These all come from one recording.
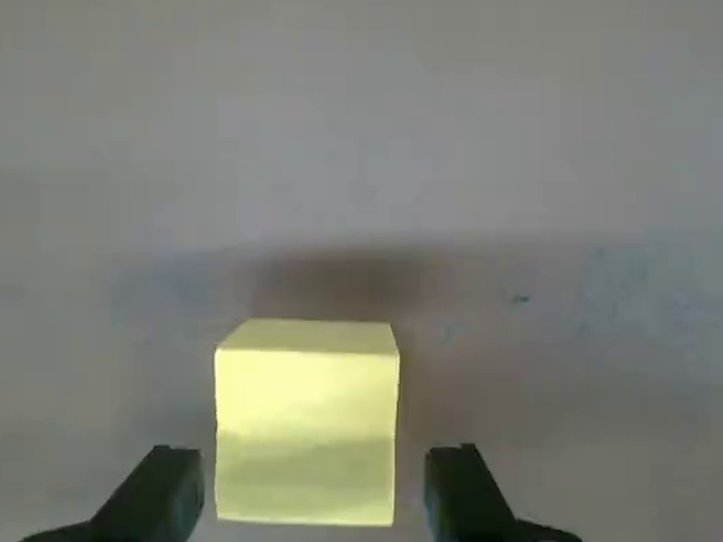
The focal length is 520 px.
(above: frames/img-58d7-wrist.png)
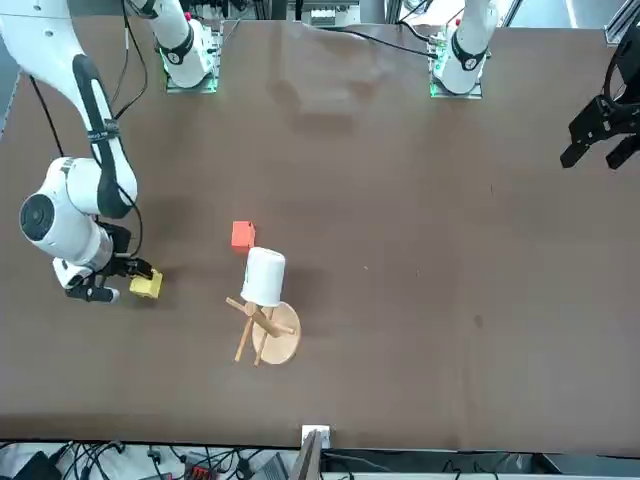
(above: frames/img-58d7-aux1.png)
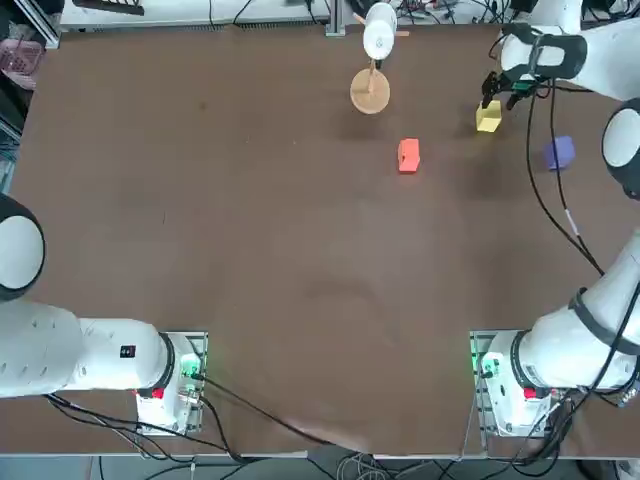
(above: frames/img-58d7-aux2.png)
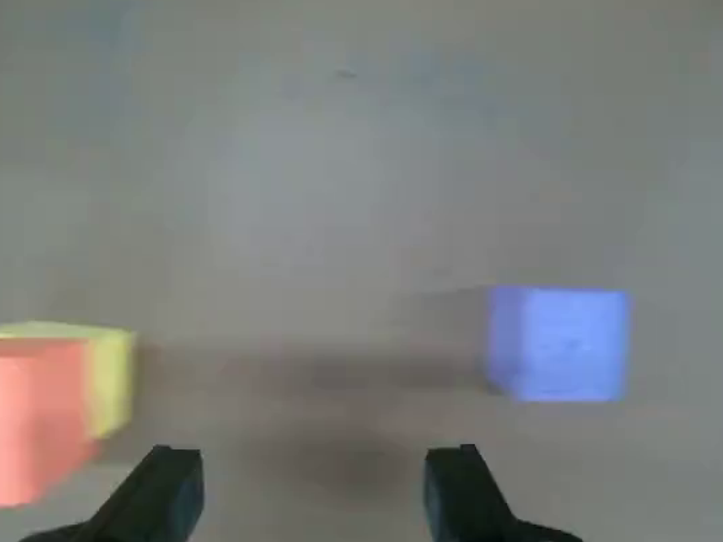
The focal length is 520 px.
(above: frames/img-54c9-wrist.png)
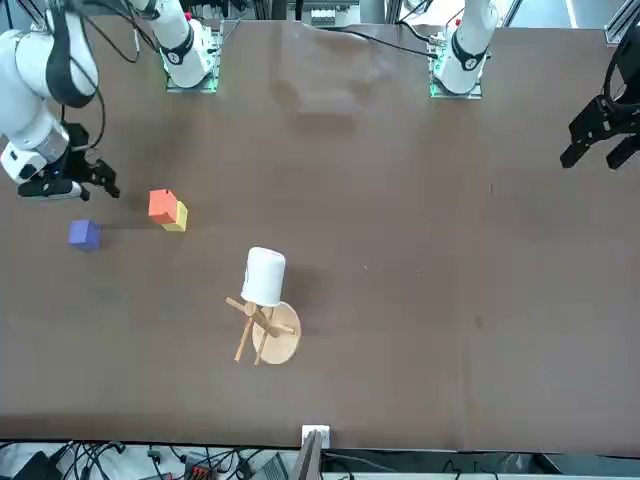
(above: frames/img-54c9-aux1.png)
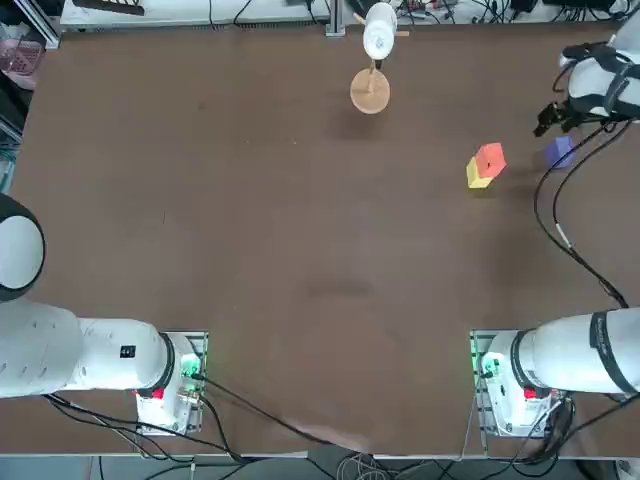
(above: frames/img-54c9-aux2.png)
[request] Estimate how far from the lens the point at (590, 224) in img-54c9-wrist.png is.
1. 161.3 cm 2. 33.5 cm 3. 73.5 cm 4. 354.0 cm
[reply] 2
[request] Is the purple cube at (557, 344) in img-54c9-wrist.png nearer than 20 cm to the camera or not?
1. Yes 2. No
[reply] 2
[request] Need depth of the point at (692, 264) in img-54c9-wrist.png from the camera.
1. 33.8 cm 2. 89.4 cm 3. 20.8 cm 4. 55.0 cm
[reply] 1
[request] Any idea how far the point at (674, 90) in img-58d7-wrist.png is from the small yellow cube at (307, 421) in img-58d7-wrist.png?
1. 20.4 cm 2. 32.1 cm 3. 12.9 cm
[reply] 1
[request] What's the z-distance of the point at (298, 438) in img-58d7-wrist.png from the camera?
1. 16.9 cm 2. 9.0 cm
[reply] 1
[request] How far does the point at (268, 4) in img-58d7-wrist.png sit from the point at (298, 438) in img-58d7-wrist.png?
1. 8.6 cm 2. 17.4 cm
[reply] 2
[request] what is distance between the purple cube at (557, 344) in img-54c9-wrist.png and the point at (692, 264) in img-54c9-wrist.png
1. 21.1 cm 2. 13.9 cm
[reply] 2
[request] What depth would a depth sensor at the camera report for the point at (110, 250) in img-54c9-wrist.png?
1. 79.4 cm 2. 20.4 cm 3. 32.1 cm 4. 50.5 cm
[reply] 3
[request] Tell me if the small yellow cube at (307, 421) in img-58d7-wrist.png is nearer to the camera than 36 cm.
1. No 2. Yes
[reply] 2
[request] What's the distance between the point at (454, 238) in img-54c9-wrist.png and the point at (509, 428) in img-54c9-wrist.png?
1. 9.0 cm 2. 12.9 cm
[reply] 2
